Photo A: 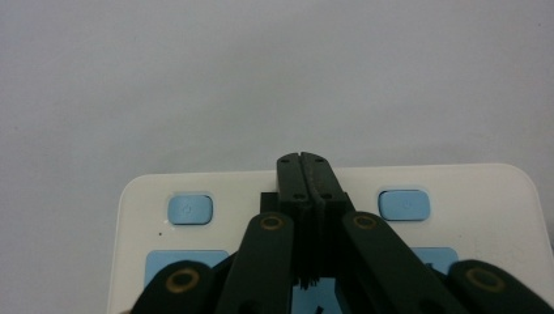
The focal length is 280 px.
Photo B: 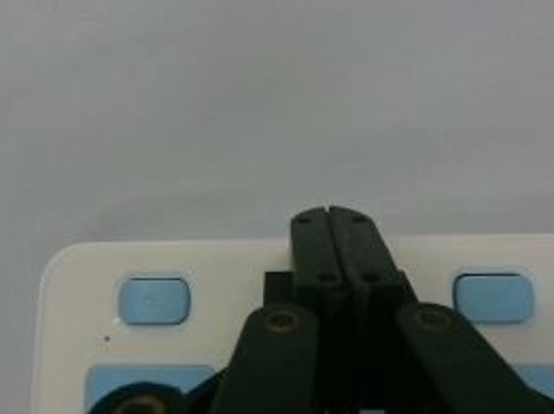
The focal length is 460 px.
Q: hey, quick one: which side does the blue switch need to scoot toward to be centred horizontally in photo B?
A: right
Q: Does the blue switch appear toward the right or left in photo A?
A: right
